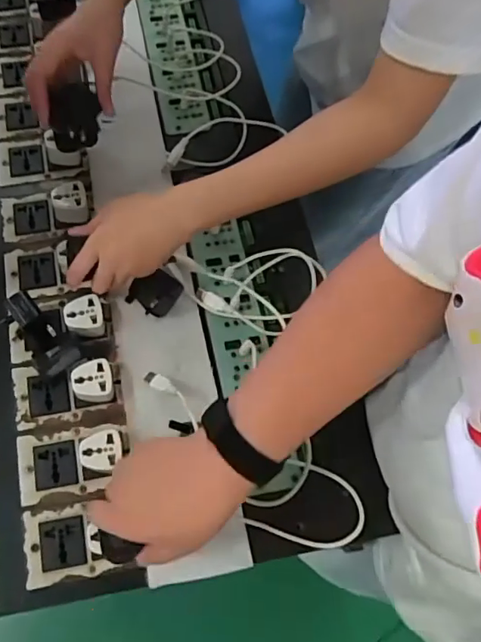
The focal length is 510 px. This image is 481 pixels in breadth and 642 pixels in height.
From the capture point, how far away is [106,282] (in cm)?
48.9

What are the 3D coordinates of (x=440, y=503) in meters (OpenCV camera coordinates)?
(0.141, 0.131, 0.390)

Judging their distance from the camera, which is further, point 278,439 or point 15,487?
point 15,487

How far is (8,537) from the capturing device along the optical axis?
44.5 centimetres

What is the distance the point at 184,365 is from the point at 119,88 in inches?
14.07

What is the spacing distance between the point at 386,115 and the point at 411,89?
27mm

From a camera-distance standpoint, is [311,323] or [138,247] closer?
[311,323]

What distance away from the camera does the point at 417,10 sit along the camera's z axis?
0.378m

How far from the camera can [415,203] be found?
0.324 meters

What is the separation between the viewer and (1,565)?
43.7 centimetres

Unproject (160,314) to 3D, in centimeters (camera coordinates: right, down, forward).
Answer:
(-8.6, -0.7, 53.2)

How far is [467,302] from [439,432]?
0.397 feet

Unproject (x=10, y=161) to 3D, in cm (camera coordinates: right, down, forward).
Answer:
(-28.2, -19.6, 59.3)

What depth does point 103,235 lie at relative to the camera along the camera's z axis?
45.8 cm

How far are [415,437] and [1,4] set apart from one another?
2.551ft

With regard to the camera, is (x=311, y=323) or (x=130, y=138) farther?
(x=130, y=138)

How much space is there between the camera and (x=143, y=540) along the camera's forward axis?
0.384 m

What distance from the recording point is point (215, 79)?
2.173 feet

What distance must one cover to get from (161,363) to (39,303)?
0.502ft

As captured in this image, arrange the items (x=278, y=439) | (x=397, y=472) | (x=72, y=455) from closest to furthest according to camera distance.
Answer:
(x=278, y=439), (x=397, y=472), (x=72, y=455)

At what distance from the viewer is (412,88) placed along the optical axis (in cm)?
42.7

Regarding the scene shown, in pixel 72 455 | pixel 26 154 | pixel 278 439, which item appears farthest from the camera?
pixel 26 154

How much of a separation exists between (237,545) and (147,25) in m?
0.682
